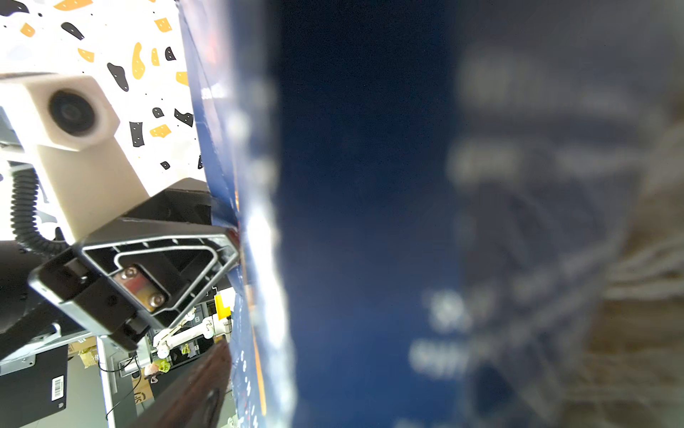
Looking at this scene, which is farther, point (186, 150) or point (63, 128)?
point (186, 150)

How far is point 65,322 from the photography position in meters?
0.14

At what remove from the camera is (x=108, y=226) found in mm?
132

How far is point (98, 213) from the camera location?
5.49 inches

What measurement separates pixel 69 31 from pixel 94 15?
2.09 inches

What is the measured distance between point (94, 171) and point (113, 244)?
0.159 ft

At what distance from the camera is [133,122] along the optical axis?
0.54 metres

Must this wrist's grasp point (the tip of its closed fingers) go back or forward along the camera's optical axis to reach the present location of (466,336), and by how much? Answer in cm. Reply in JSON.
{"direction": "back", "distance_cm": 3.5}

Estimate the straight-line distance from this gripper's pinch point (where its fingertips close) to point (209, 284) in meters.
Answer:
0.09

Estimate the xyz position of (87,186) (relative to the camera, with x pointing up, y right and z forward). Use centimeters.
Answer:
(1.4, -14.3, 13.7)

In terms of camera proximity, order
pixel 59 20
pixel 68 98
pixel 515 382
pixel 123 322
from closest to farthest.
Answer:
1. pixel 515 382
2. pixel 68 98
3. pixel 123 322
4. pixel 59 20

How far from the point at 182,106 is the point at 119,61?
0.12m

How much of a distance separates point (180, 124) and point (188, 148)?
5.5 centimetres

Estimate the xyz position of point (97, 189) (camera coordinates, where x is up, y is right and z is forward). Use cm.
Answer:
(1.3, -14.1, 14.1)

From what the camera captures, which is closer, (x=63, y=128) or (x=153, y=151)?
(x=63, y=128)

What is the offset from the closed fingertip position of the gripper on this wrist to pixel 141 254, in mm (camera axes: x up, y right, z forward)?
(29, -110, 40)

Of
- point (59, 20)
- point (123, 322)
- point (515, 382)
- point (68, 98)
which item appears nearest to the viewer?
point (515, 382)

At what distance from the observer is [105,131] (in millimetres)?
140

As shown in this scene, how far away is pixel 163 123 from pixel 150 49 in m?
0.14

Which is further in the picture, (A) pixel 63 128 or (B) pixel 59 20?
(B) pixel 59 20

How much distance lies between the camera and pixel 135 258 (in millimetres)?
134

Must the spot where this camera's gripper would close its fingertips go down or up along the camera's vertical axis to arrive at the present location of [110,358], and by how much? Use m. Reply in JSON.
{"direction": "down", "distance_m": 0.349}

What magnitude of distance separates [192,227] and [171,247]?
0.75 inches

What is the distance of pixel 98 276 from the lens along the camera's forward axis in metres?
0.14

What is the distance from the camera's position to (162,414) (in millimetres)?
61

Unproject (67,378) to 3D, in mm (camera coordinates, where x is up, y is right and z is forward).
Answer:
(-441, -766, 682)

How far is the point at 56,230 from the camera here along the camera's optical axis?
136 millimetres
